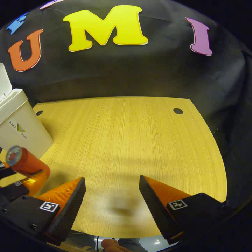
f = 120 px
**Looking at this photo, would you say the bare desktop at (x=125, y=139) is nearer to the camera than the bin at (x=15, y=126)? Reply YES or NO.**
NO

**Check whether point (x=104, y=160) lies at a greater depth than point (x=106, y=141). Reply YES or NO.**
NO

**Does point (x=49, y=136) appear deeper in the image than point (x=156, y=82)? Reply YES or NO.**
NO

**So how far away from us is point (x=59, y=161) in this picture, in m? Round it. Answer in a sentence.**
The estimated depth of point (x=59, y=161) from the camera is 0.34 m.

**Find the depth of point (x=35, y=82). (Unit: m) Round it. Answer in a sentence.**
Relative to the camera, point (x=35, y=82) sits at a depth of 0.48 m.

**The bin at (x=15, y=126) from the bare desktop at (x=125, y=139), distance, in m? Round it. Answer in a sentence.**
The straight-line distance between the bin at (x=15, y=126) and the bare desktop at (x=125, y=139) is 0.40 m.

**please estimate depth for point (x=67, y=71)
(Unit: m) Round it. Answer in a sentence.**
Measured from the camera, point (x=67, y=71) is 0.47 m away.

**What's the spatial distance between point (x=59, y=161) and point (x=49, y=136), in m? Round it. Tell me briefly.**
Straight-line distance, point (x=59, y=161) to point (x=49, y=136): 0.14 m.

